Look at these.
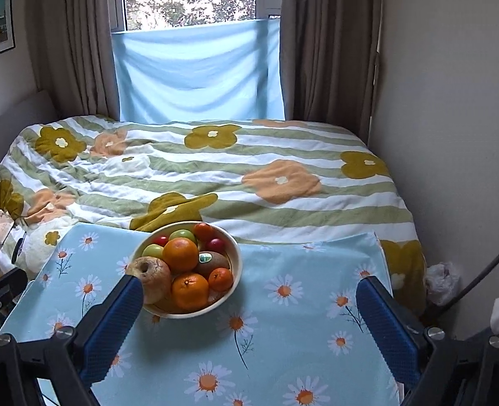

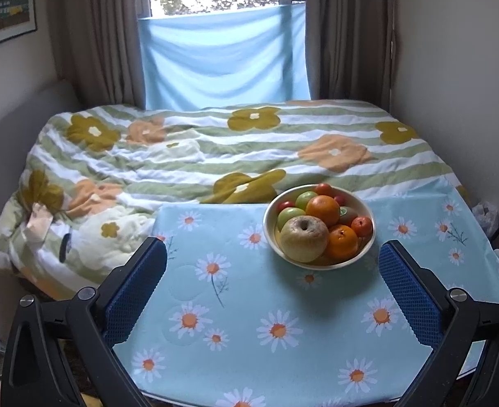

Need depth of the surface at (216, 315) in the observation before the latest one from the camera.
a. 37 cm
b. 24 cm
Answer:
a. 37 cm
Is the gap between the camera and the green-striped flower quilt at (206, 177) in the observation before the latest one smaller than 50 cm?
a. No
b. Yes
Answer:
a. No
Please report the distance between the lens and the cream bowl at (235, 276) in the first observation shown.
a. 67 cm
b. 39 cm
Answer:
b. 39 cm
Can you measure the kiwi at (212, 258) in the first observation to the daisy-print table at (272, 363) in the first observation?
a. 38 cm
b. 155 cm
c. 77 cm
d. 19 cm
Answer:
d. 19 cm
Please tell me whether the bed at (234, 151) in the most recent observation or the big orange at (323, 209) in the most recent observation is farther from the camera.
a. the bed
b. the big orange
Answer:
a. the bed
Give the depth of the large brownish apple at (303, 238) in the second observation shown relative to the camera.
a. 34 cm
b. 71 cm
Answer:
a. 34 cm
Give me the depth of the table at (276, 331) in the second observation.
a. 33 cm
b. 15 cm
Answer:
a. 33 cm
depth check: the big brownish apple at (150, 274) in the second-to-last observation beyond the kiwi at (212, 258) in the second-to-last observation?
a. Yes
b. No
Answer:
b. No
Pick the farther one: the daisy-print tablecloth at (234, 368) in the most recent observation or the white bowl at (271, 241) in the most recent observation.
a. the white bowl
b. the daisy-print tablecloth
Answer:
a. the white bowl
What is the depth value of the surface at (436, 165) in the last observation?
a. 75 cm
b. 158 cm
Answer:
a. 75 cm
